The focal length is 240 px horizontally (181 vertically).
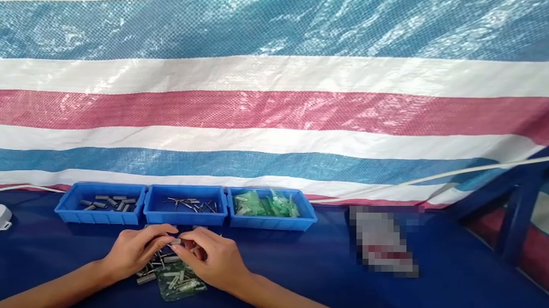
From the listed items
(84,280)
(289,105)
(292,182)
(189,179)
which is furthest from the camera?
(292,182)

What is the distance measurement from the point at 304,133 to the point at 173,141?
0.212 meters

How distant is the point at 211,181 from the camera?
450 millimetres

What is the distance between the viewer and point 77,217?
315mm

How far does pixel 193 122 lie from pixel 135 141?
11.1 cm

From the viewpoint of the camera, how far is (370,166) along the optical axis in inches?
19.64

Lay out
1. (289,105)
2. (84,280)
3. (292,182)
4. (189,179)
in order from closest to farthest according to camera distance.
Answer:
(84,280), (289,105), (189,179), (292,182)

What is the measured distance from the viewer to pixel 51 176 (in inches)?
14.09

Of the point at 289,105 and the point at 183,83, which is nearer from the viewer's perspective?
the point at 183,83

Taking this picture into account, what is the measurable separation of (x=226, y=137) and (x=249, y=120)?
47 millimetres

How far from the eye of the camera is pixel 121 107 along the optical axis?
0.997 feet

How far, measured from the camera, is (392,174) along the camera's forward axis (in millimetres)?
529

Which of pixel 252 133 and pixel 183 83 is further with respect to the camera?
pixel 252 133

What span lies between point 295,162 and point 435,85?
0.694 feet

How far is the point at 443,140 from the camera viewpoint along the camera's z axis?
1.647ft

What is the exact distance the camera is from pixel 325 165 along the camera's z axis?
0.484 m

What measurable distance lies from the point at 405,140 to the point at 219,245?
0.358 metres

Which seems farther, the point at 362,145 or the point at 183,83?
the point at 362,145

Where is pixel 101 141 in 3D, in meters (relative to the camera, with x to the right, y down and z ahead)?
(-0.282, -0.034, 0.338)

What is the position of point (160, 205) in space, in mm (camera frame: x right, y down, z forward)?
(-216, 135, 423)

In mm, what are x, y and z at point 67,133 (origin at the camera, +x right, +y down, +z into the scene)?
(-316, -50, 299)

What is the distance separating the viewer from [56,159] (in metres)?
0.326

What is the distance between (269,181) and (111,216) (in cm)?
31.1
